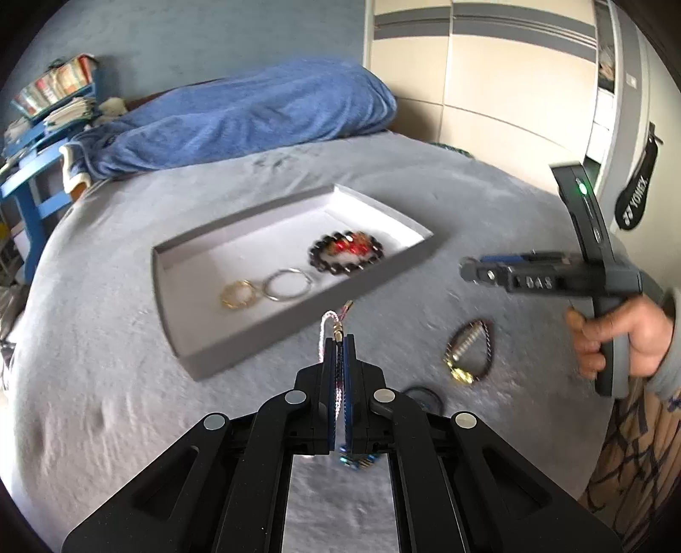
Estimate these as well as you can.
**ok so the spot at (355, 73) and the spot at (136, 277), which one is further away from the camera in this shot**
spot at (355, 73)

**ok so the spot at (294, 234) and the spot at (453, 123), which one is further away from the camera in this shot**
spot at (453, 123)

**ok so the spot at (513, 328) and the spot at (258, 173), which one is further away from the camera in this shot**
spot at (258, 173)

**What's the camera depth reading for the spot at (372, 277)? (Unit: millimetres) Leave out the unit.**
250

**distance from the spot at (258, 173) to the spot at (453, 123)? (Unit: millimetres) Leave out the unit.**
1300

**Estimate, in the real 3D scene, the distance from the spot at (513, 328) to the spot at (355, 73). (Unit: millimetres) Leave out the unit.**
1157

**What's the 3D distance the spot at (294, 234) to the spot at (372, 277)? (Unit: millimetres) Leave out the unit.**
143

